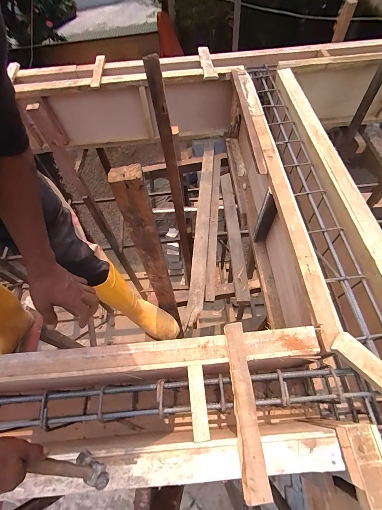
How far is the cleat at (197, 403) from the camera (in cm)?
57.3
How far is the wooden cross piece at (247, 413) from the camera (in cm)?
56.5
